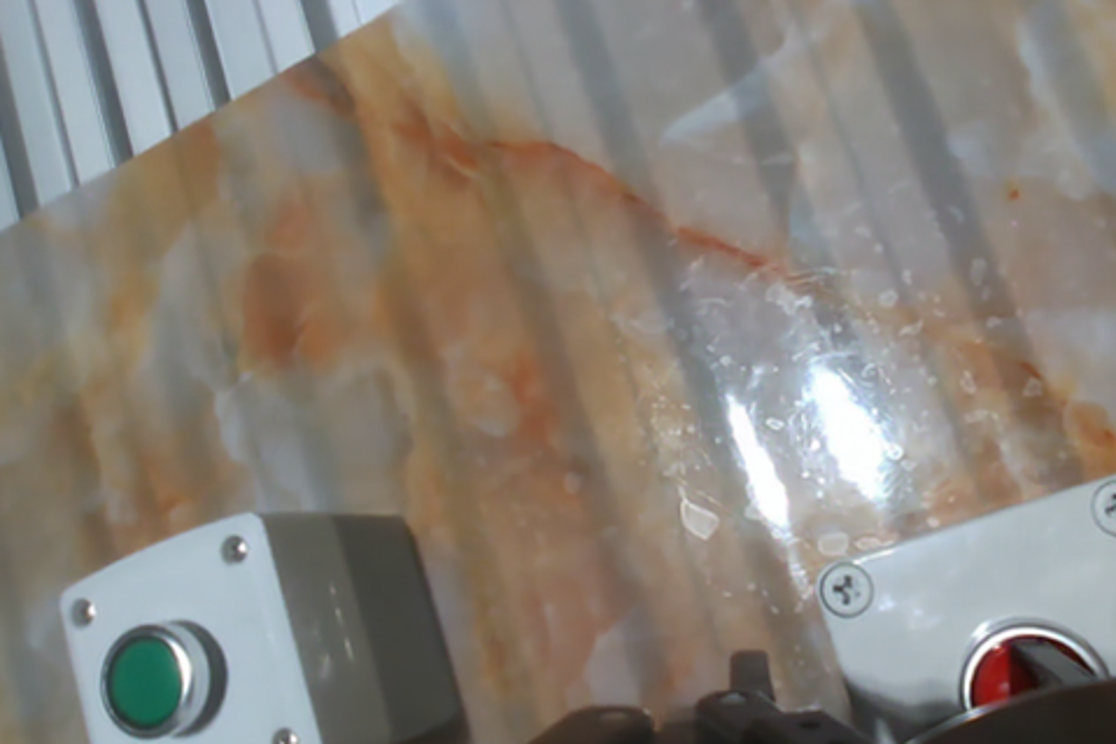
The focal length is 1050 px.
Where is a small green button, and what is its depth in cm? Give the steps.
Pixel: (143, 677)
Edges: (143, 635), (143, 731)
Size in the image = 731 - 635 = 96 px
Actual size ~ 2.4 cm
Distance = focal length * actual size / size in the image = 1050 * 2.4 / 96 = 26.2 cm
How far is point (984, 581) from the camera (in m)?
0.225
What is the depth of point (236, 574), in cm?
28.2
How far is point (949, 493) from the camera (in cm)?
31.1
